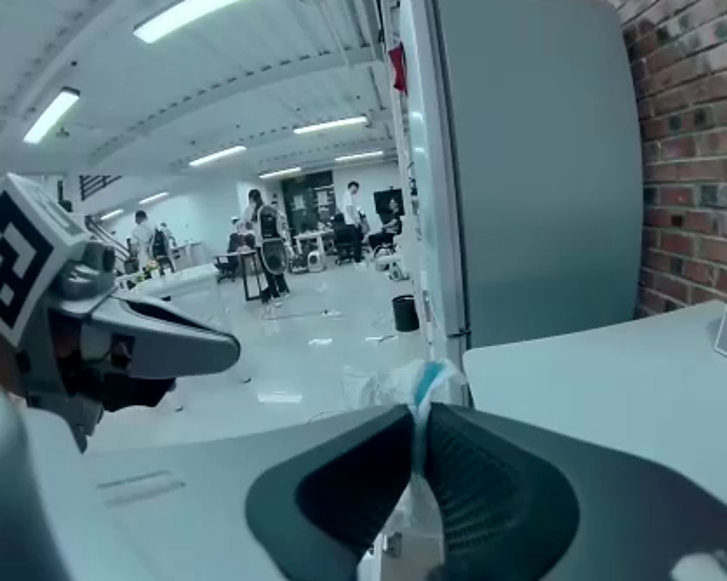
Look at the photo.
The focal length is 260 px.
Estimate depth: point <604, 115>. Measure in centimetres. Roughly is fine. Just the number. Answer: 35
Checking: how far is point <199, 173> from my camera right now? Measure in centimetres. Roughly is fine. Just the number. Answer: 369
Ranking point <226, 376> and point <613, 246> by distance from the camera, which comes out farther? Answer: point <226, 376>
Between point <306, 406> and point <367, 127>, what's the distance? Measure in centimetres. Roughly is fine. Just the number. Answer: 351
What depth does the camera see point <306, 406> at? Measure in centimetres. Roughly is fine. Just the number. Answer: 146
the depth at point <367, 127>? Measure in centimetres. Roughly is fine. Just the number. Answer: 335
